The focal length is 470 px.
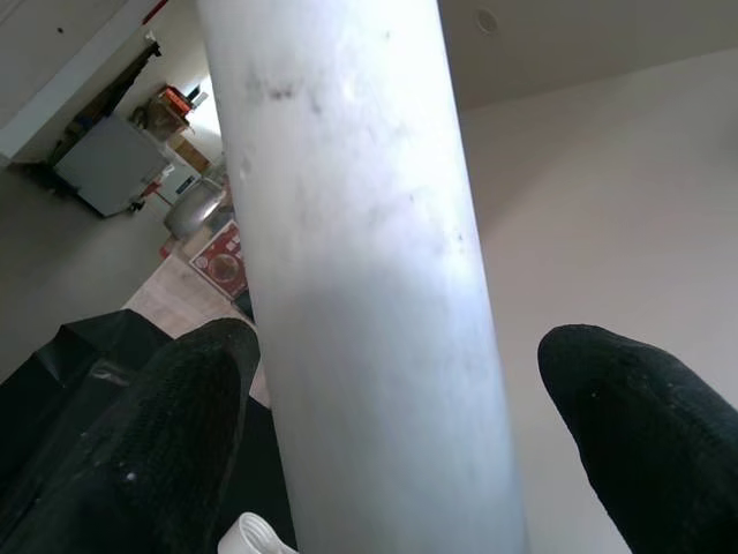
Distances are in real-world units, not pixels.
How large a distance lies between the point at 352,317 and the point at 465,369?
2.2cm

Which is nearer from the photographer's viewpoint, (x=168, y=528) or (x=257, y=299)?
(x=168, y=528)

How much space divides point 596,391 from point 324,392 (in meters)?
0.047

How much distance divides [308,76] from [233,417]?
6.2cm

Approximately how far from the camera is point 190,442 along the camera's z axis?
0.226 feet

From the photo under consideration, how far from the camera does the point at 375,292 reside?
3.00 inches

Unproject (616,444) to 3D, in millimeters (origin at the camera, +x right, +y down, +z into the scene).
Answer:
(40, 29, 76)

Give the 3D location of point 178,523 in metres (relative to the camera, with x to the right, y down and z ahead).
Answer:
(-0.027, 0.035, 0.064)

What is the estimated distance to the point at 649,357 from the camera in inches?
2.96

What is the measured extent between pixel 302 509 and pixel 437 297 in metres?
0.043

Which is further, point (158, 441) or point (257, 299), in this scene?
point (257, 299)

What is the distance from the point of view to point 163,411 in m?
0.067

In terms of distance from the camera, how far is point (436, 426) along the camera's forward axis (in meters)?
0.076

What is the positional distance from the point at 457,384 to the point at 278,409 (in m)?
0.032

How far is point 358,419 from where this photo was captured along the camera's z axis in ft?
0.248

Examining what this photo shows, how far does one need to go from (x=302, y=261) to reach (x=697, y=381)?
6.4 cm

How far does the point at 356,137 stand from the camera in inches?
3.03

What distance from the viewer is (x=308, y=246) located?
7.8 cm

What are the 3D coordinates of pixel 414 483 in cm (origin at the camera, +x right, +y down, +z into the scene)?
(0.6, 3.3, 7.3)

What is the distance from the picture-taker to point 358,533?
72 mm
